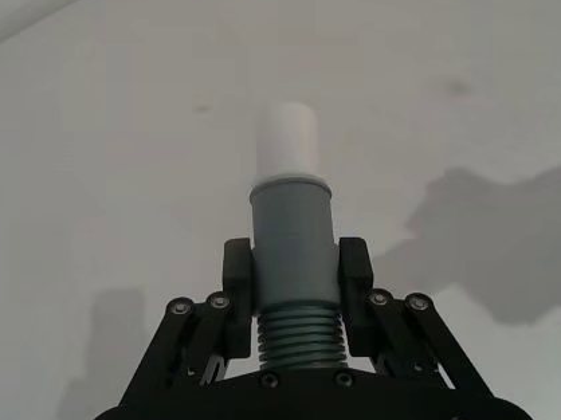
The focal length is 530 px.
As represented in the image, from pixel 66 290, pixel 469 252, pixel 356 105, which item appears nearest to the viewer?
pixel 66 290

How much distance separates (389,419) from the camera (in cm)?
9.7

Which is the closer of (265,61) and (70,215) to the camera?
(70,215)

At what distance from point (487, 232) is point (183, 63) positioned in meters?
0.214

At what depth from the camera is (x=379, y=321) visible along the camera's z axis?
0.442ft

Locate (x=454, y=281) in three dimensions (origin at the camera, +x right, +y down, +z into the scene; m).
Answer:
(0.090, 0.037, 0.275)

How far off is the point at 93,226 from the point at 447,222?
0.621 feet

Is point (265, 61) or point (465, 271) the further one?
point (265, 61)

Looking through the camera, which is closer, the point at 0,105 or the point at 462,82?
the point at 0,105

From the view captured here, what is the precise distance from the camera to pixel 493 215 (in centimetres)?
30.4

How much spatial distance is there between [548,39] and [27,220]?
1.316 ft

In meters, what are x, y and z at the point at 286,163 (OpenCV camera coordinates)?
(0.002, -0.014, 0.159)

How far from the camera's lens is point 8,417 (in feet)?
0.674

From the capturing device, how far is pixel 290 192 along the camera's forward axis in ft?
0.509

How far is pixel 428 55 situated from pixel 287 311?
297 millimetres

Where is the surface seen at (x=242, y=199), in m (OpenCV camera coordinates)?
(-0.020, -0.006, 0.283)

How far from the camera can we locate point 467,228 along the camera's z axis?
0.971 feet

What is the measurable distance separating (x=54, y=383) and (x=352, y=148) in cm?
20.0

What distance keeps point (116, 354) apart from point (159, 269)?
4.5 centimetres

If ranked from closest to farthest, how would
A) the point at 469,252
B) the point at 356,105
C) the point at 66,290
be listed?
the point at 66,290 < the point at 469,252 < the point at 356,105

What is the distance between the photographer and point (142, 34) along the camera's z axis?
35.3 centimetres

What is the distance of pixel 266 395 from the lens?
0.342ft

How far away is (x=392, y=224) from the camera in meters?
0.289
